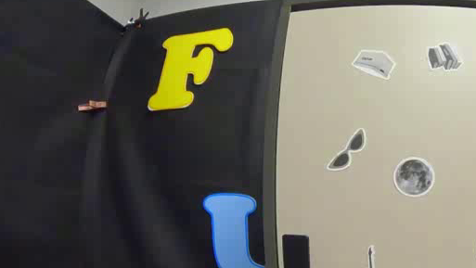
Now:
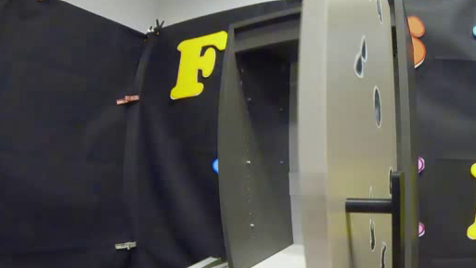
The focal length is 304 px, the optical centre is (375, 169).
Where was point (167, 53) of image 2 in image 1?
[149, 50]
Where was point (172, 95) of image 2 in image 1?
[150, 104]
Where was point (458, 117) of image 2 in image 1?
out of view
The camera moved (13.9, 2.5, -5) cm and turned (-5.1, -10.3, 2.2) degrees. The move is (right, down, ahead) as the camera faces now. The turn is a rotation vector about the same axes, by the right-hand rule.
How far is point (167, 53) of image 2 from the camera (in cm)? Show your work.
In image 1: (149, 50)
Lens distortion: too large to triangulate
Depth ≈ 97.9 cm
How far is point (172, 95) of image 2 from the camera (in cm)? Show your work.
In image 1: (150, 104)
Lens distortion: too large to triangulate
Depth ≈ 97.7 cm
